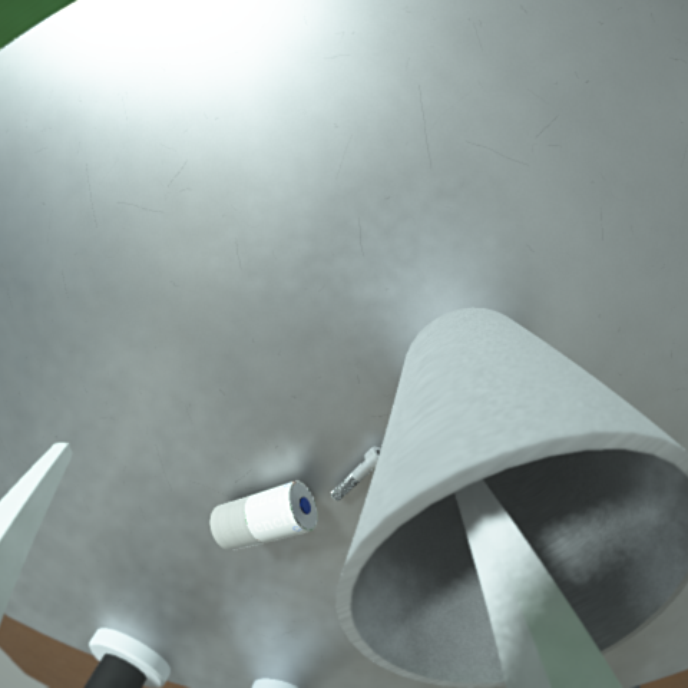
The cup near 564,505 lies roughly 101 mm from the fingertips.
You point straight at the bolt near 357,473 after moving 39 mm to the right and 70 mm down.
Depth-wise, along the approach, the bolt near 357,473 lies in front of the fingers by 65 mm.
The left-right offset of pixel 184,115 with respect to the end effector is 36 mm to the left.
Relative to where the gripper currently aims, pixel 459,123 lies 71 mm to the right and 81 mm up.
The side of the gripper that pixel 546,43 is on is the right.
